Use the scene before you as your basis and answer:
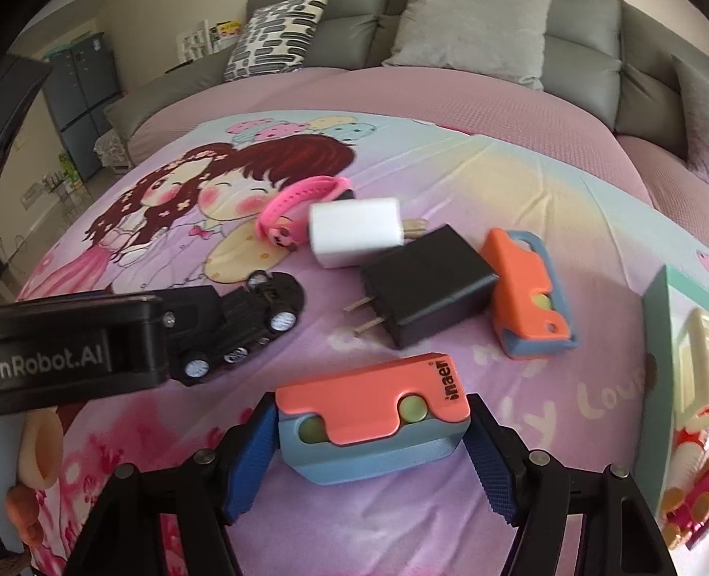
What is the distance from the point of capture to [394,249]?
0.138 metres

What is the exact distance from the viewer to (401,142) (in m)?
0.260

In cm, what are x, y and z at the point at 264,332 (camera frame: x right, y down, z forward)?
(-3.8, 1.9, 12.4)

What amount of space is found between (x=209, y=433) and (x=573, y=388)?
16.7 centimetres

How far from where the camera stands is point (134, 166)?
0.934 metres

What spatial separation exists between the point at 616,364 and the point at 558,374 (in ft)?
0.130

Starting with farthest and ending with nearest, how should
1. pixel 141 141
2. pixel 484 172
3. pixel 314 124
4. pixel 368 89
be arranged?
pixel 141 141 > pixel 368 89 > pixel 314 124 > pixel 484 172

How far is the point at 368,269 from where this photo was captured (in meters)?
0.134

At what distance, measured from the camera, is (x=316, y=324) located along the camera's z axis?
144mm

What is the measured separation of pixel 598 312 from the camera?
12.7cm

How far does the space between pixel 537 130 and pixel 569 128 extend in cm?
9.5

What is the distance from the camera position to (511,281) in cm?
12.5

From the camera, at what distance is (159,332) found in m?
0.053

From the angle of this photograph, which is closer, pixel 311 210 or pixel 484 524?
pixel 484 524

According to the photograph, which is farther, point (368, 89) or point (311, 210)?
point (368, 89)

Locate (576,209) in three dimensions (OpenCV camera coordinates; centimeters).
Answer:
(17.1, -6.7, 18.2)

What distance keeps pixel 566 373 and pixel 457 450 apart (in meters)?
0.065

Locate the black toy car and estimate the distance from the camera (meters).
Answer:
[261,315], 0.125 meters
